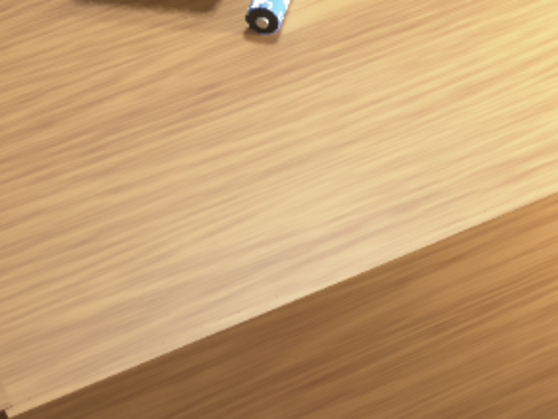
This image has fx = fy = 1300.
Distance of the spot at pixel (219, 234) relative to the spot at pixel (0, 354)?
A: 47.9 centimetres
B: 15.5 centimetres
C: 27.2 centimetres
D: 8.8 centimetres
D
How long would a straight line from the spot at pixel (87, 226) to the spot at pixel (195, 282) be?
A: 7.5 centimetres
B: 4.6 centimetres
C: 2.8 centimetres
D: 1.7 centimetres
B
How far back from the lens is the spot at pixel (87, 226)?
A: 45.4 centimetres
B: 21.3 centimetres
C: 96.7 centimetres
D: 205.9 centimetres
A
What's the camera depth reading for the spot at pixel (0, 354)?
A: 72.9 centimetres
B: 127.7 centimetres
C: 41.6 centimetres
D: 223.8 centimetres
C
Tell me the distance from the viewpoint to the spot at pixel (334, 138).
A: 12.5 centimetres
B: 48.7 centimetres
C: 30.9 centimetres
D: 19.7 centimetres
B
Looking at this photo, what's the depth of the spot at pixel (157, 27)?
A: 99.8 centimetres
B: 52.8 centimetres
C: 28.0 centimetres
B
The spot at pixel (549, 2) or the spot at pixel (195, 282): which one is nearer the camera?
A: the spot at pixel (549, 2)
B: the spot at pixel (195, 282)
B
